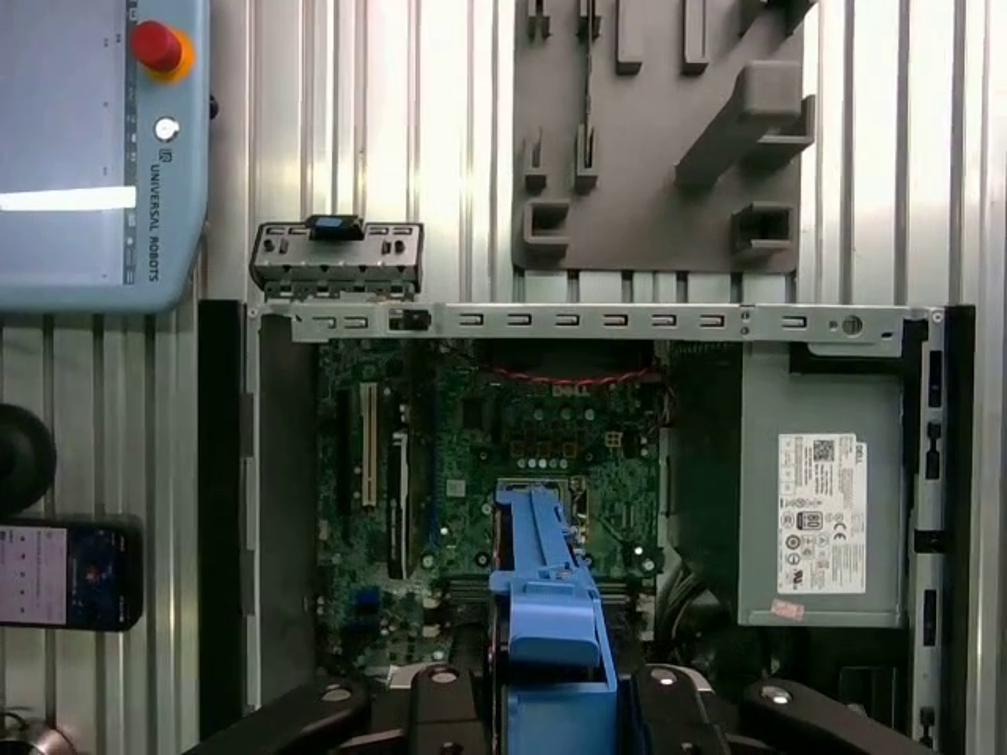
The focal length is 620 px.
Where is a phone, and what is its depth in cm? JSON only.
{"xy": [71, 574], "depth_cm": 45.8}
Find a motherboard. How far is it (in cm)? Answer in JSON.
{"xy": [428, 423], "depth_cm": 41.7}
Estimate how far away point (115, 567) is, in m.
0.456
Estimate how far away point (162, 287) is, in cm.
42.1
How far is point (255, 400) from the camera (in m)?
0.295
